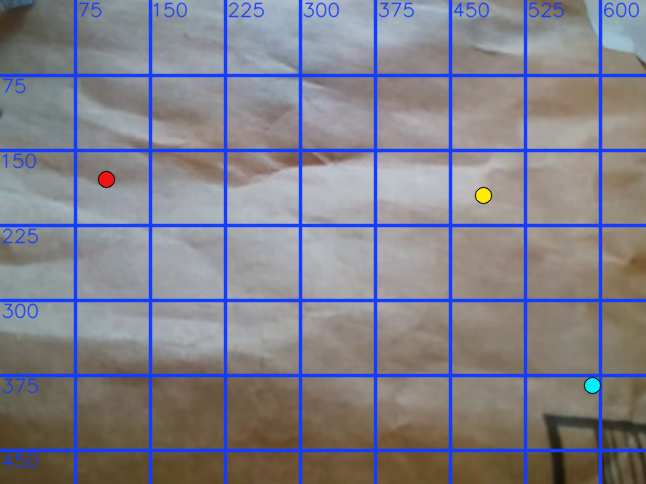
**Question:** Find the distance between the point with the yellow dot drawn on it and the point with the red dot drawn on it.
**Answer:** That's roughly 4.8 inches.

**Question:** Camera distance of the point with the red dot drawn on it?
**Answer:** Looks like 8.7 inches.

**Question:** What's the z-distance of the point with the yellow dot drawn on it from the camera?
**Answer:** I'd estimate 9.9 inches.

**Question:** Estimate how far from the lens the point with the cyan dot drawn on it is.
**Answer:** Roughly 8.0 inches from the viewpoint.

